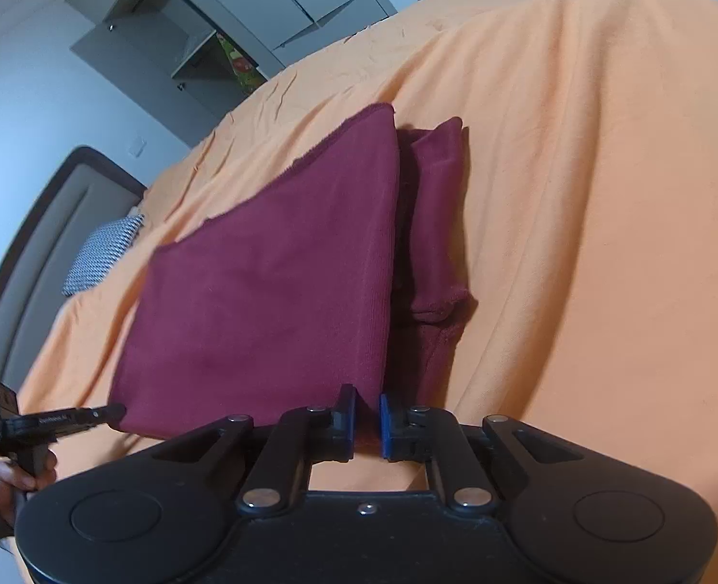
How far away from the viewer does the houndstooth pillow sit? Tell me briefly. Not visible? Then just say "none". Estimated at 1.36 meters.
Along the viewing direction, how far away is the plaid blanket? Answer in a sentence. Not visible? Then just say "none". none
